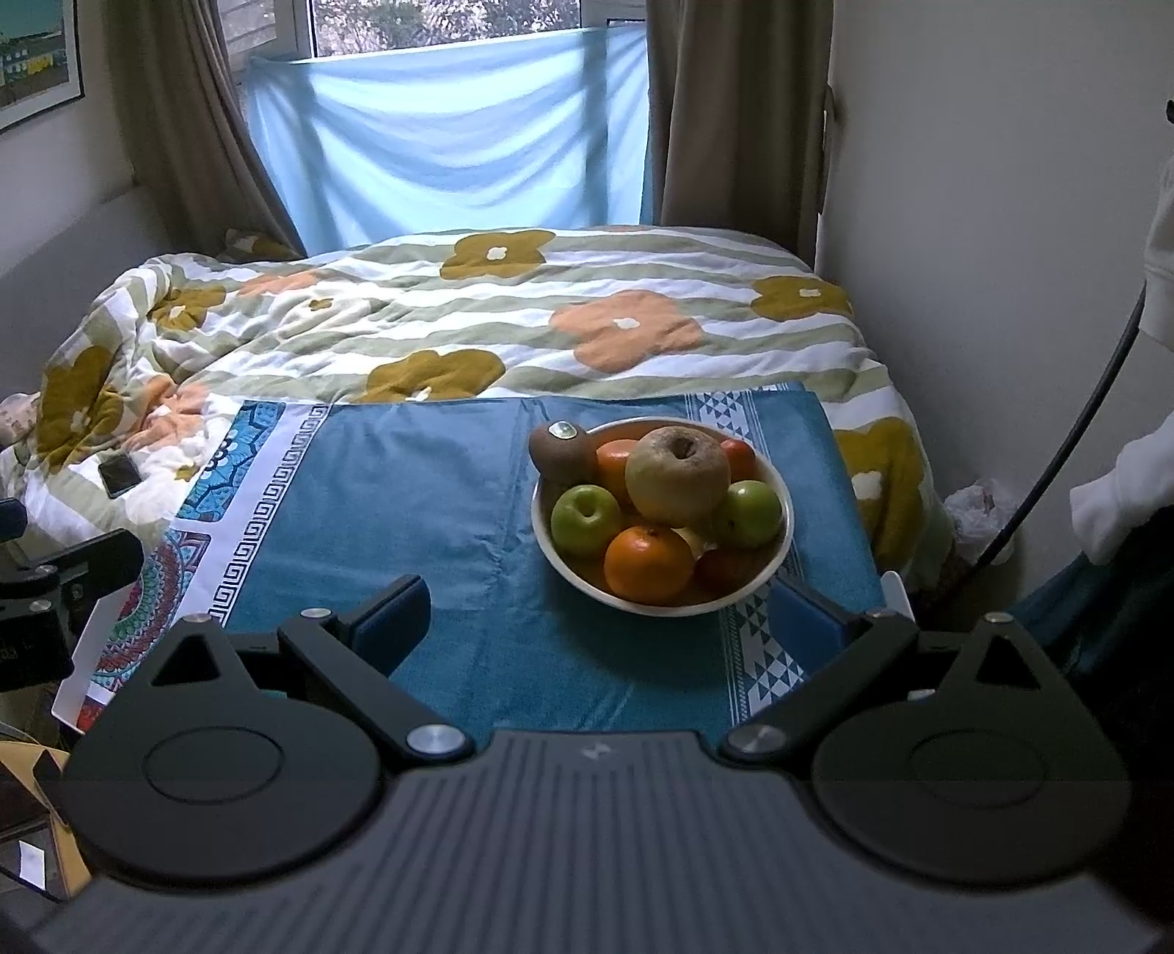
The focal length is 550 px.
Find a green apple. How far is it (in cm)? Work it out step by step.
Location: (585, 520)
Opposite edges: (561, 554), (607, 490)
Size in pixels = sqrt((607 - 561)**2 + (554 - 490)**2) = 79 px
Real size ~ 5.6 cm
Depth = focal length * real size / size in pixels = 550 * 5.6 / 79 = 39.0 cm
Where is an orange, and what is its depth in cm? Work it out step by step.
Location: (648, 563)
Opposite edges: (604, 553), (693, 576)
Size in pixels = sqrt((693 - 604)**2 + (576 - 553)**2) = 92 px
Real size ~ 6.1 cm
Depth = focal length * real size / size in pixels = 550 * 6.1 / 92 = 36.5 cm
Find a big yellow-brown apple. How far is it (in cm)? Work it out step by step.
Location: (679, 474)
Opposite edges: (627, 460), (726, 493)
Size in pixels = sqrt((726 - 627)**2 + (493 - 460)**2) = 104 px
Real size ~ 7.2 cm
Depth = focal length * real size / size in pixels = 550 * 7.2 / 104 = 38.1 cm
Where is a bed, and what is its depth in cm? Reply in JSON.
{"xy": [514, 316], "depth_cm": 105.9}
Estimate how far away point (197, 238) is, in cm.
143.8
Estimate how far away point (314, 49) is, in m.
1.20
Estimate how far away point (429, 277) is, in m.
1.24
